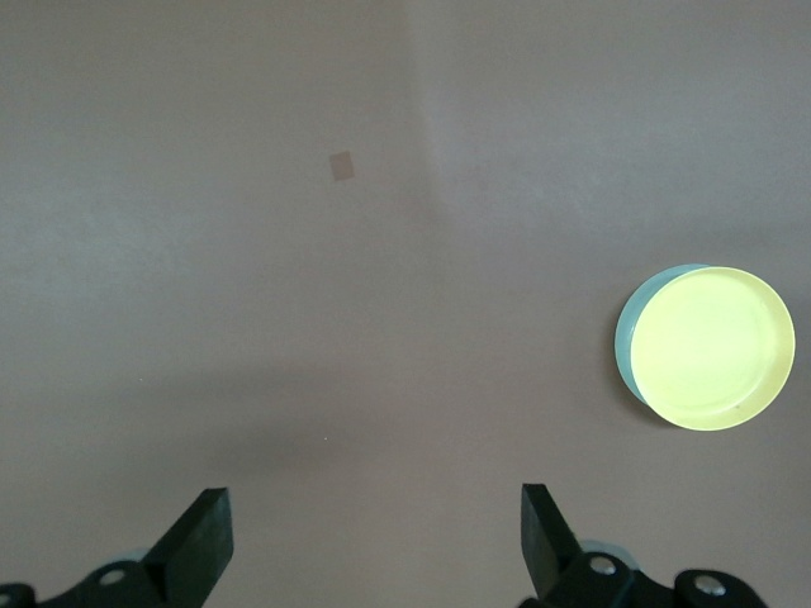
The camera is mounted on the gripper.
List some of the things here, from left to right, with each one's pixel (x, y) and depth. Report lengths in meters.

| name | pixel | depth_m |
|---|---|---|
| blue bowl | [629, 317] | 0.555 |
| yellow plate | [711, 350] | 0.556 |

